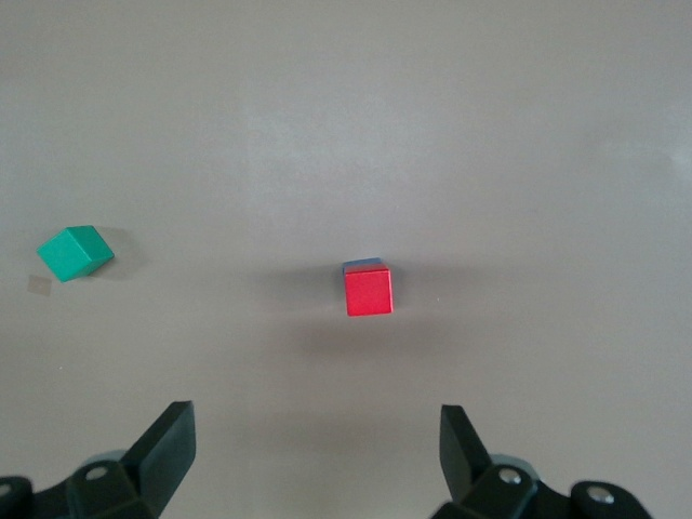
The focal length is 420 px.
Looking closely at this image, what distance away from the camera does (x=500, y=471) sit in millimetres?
107

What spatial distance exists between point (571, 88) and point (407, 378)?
429 mm

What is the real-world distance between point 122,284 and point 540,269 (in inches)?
21.74

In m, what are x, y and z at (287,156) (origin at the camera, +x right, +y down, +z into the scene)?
(-0.078, -0.132, 0.527)

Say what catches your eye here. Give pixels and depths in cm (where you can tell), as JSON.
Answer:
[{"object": "blue block", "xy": [362, 262]}, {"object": "red block", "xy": [368, 291], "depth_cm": 45.3}]

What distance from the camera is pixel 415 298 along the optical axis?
1.823 ft

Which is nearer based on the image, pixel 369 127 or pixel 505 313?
pixel 369 127

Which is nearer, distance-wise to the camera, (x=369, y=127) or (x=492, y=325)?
(x=369, y=127)

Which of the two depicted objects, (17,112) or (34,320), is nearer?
(17,112)

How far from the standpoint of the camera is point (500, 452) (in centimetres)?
59.0

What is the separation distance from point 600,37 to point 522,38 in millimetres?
96

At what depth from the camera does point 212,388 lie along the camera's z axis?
573 mm

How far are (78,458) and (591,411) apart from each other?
728mm

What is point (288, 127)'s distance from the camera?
52.2 cm

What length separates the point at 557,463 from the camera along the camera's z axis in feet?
1.943

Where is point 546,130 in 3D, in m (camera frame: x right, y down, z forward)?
(0.249, -0.165, 0.524)

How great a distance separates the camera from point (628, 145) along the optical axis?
1.729 feet

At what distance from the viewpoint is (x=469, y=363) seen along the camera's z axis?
0.570 meters
